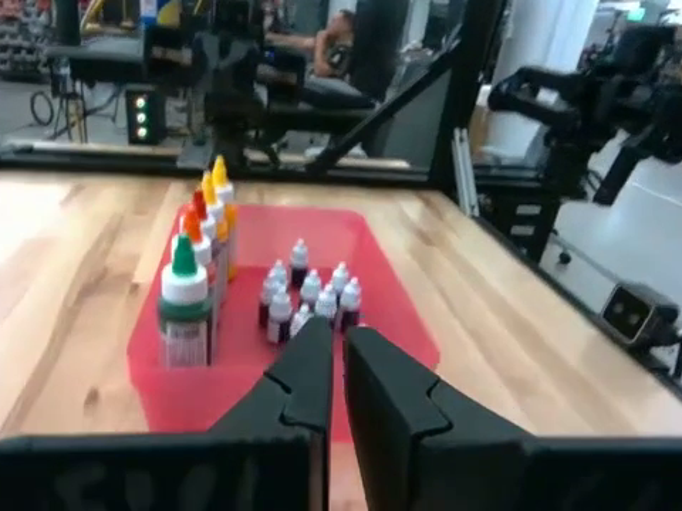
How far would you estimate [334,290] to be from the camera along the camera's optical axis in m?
0.401

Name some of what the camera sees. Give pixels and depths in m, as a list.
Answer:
- food coloring [195,263]: 0.270 m

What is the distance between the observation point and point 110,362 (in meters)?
0.316

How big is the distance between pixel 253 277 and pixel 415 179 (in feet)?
1.315

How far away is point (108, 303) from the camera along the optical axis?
0.373 m

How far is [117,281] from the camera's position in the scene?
402 millimetres

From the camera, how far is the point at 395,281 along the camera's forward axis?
363 millimetres

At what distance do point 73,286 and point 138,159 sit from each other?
1.114 ft

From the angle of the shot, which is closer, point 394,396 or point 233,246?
point 394,396

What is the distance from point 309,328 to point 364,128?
677mm

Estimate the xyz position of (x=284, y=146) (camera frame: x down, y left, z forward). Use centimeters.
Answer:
(-19.3, 10.1, 81.3)

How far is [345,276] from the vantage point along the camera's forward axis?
1.344ft

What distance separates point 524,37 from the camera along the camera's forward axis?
3.572 meters

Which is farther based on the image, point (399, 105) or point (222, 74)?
point (399, 105)

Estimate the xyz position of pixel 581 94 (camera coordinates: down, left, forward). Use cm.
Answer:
(-25.6, -37.9, 76.0)

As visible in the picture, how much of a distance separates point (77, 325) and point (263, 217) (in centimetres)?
19.4

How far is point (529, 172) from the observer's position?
839mm

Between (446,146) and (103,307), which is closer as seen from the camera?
(103,307)
